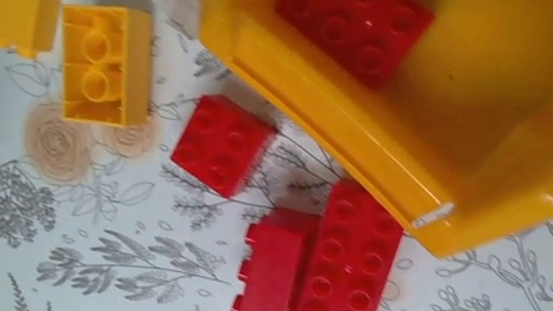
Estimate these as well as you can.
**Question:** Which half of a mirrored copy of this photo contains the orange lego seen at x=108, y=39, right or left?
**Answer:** Right

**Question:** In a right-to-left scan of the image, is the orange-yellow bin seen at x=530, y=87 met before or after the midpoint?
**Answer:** Before

